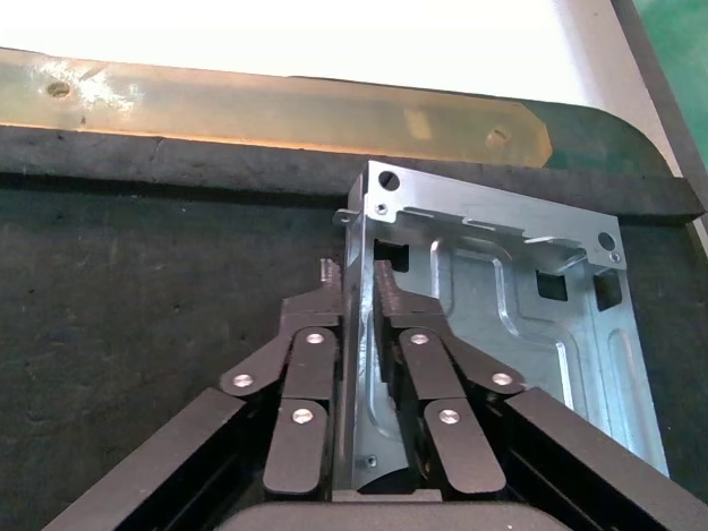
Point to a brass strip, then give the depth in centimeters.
[180, 100], 19.4cm
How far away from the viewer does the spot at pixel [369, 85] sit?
Estimated at 22.4cm.
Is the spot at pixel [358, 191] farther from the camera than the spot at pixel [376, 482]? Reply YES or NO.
YES
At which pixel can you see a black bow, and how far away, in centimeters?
I don't see a black bow.
